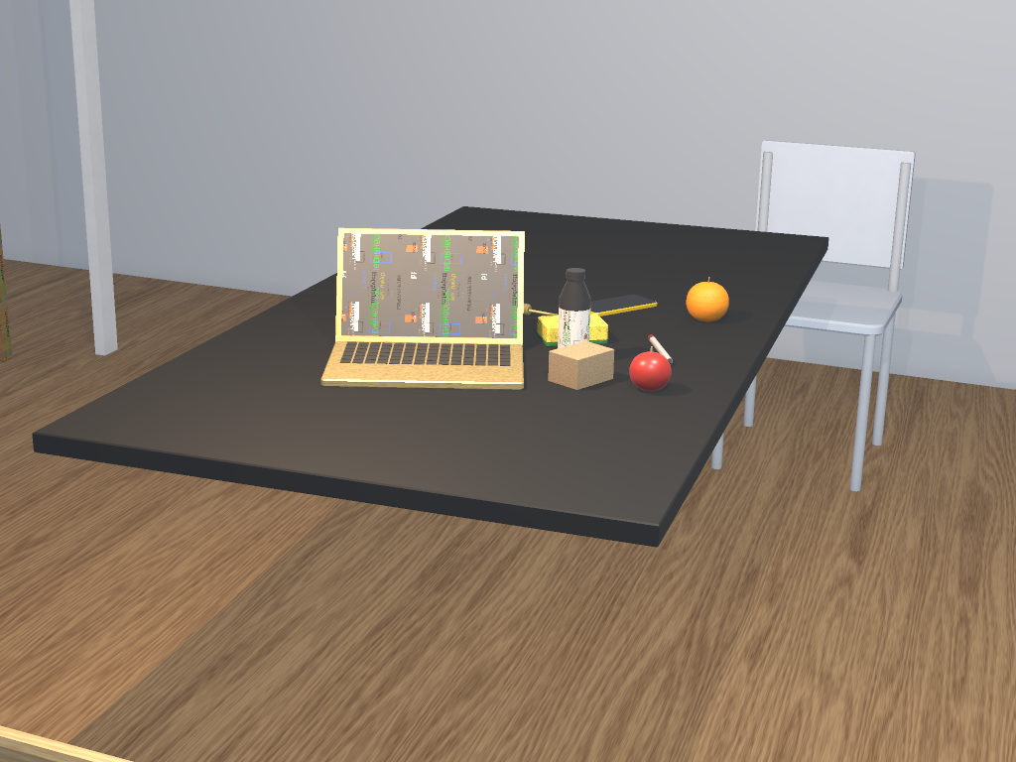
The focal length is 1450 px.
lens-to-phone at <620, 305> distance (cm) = 261
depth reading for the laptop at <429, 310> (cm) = 236
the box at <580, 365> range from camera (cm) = 217
